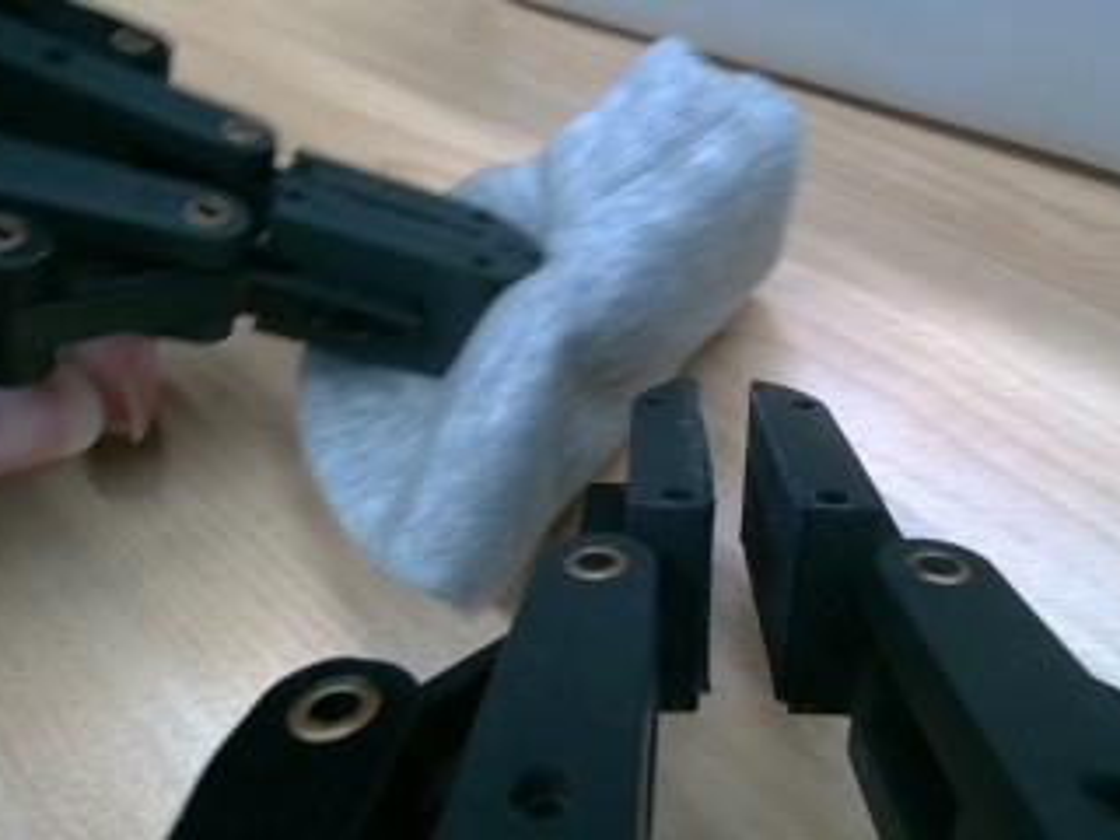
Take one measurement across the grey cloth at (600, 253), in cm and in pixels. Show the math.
Physical size ≈ 8.6 cm
Edges: (350, 535), (757, 77)
Size in the image = √((757 − 350)² + (535 − 77)²) = 613 px
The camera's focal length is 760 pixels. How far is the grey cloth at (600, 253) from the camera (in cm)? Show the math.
Depth = focal length × physical size / size in the image = 760 × 8.6 / 613 = 10.7 cm
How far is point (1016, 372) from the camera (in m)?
0.13
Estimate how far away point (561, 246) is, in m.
0.11
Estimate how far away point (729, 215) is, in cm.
9.4
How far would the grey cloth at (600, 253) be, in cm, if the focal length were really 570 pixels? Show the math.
Depth = focal length × physical size / size in the image = 570 × 8.6 / 613 = 8.0 cm
